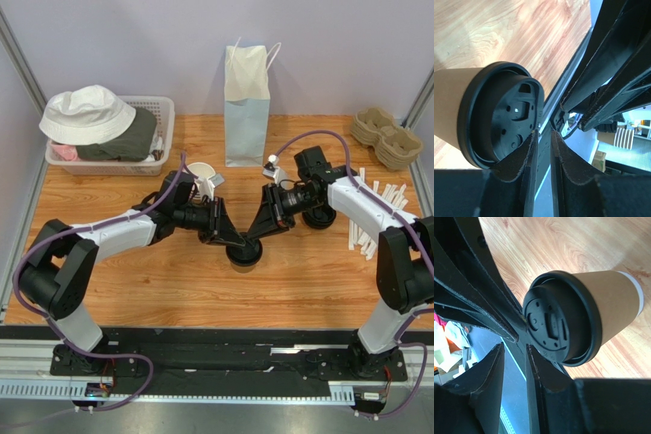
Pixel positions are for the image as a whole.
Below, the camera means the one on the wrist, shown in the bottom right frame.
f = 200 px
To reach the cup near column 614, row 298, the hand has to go right.
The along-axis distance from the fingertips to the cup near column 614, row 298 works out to 36 millimeters.
